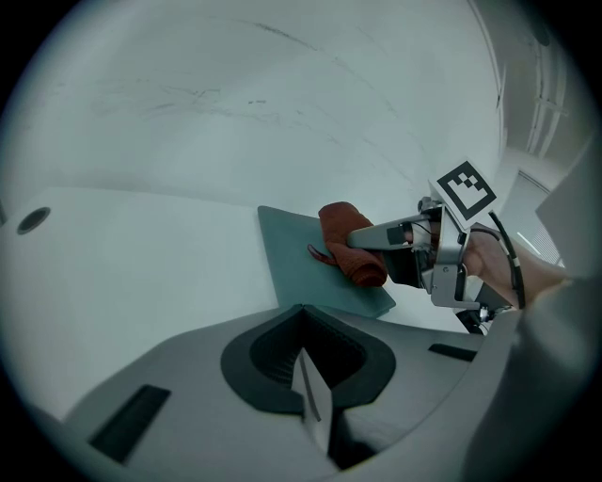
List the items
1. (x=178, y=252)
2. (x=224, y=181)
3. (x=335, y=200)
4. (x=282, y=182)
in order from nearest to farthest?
(x=178, y=252) → (x=224, y=181) → (x=282, y=182) → (x=335, y=200)

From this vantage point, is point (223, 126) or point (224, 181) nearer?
point (223, 126)

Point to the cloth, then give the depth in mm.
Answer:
(340, 224), 207 mm

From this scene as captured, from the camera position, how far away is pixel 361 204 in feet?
1.189

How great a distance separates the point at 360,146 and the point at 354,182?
8.3 centimetres

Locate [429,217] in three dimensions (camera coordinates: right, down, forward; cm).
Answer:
(14.1, -2.5, 12.5)

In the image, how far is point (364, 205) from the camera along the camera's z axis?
36.9 centimetres

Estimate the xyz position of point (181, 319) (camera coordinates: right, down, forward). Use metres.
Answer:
(-0.090, 0.059, 0.079)

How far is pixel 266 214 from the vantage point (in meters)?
0.231

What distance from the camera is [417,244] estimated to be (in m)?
0.135

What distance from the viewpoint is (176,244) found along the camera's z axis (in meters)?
0.127

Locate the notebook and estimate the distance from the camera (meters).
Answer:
(306, 274), 0.164 meters

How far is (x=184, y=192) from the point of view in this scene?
0.201 metres

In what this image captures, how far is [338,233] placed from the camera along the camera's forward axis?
20.3cm

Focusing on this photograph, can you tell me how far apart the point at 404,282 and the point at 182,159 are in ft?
1.309

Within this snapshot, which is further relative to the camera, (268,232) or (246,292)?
(268,232)

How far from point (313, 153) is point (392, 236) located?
0.206 meters

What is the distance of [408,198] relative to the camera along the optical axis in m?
0.421

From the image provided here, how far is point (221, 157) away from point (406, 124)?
17.26 inches
